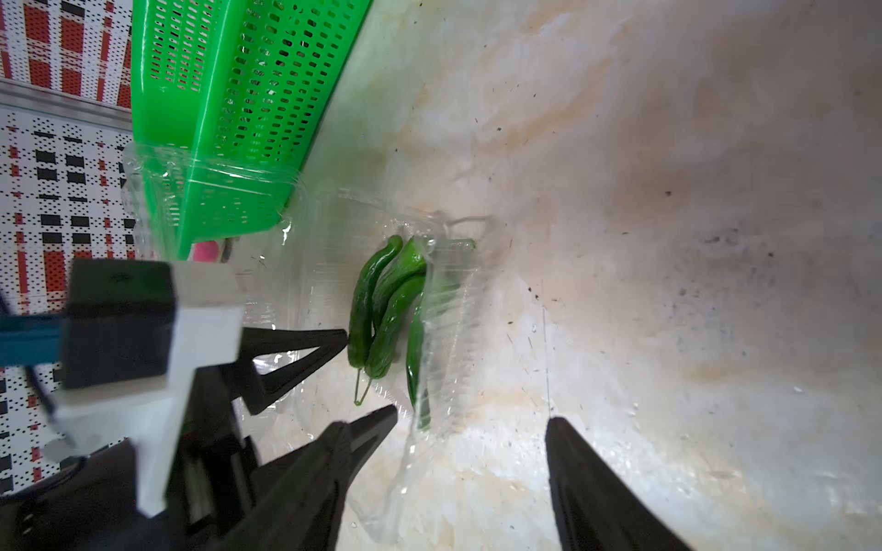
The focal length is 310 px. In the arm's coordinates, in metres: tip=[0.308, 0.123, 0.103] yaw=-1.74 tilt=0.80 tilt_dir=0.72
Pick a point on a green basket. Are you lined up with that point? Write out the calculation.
Green basket: at (237, 65)
Spot straight below the gripper: (553, 371)
Offset right in the image ≈ -0.175 m
Offset up in the image ≈ 0.177 m
Image right, in the arm's axes = (cos(yaw), sin(yaw)) = (cos(-1.74), sin(-1.74)) = (-0.168, -0.986)
Image up, in the arm's axes = (-sin(yaw), cos(yaw)) = (0.986, -0.168)
Move = offset right · image right + offset up · image up = -0.175 · (-0.168, -0.986) + 0.177 · (0.986, -0.168) = (0.204, 0.143) m
New position = tip + move = (0.308, 0.123) + (0.204, 0.143) = (0.512, 0.266) m
Distance to move = √(0.204² + 0.143²) = 0.249 m
Lined up (within 0.02 m)? 0.249 ≥ 0.02, so no
